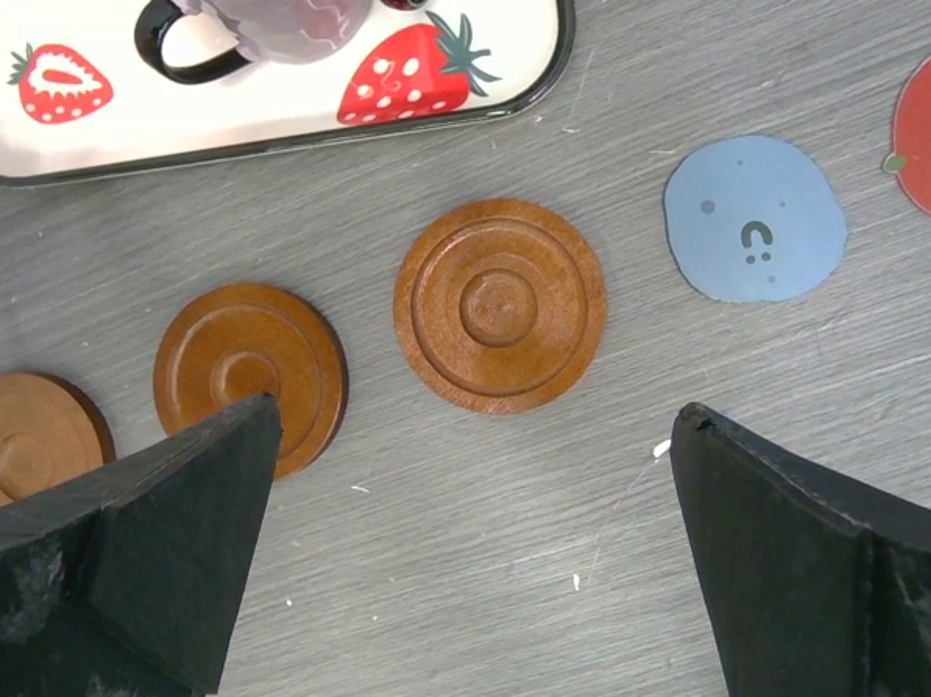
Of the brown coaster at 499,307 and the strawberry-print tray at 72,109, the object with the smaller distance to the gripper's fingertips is the brown coaster.
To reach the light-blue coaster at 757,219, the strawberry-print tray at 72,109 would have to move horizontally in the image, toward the right.
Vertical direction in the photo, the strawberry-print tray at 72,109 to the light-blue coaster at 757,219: down.
